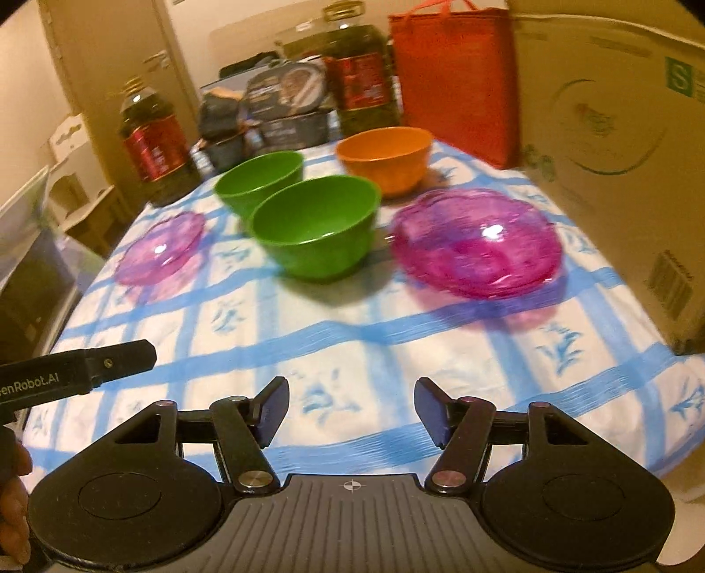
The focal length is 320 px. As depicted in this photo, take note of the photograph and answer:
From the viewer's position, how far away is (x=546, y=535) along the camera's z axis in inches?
1.44

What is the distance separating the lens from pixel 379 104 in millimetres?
648

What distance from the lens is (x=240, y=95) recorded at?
2.185 feet

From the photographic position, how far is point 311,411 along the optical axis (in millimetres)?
264

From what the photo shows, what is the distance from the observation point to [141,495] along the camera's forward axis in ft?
0.146

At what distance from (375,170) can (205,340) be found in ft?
1.000

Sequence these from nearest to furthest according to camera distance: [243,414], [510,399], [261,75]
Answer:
[243,414], [510,399], [261,75]

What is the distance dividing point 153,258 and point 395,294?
0.437 meters

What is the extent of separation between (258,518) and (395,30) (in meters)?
0.768

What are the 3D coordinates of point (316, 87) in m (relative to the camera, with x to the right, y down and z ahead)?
(-0.075, -0.477, 0.610)

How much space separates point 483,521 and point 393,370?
0.223 m

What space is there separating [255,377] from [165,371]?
4.91 inches

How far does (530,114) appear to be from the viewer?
1.245 feet

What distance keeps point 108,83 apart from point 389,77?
1925 millimetres

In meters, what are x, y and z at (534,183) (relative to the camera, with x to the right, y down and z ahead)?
(0.295, -0.195, 0.447)

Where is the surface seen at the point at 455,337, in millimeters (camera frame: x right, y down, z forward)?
(94, 29, 285)

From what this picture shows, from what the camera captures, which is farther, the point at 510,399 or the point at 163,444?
the point at 510,399

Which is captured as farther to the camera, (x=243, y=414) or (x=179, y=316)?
(x=179, y=316)

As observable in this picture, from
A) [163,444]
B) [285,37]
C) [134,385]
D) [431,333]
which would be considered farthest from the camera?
[285,37]

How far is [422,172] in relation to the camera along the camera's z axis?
0.448 m

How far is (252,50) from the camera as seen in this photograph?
1362mm

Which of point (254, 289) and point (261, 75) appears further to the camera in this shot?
point (261, 75)

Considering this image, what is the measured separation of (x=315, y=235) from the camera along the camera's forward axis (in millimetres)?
410
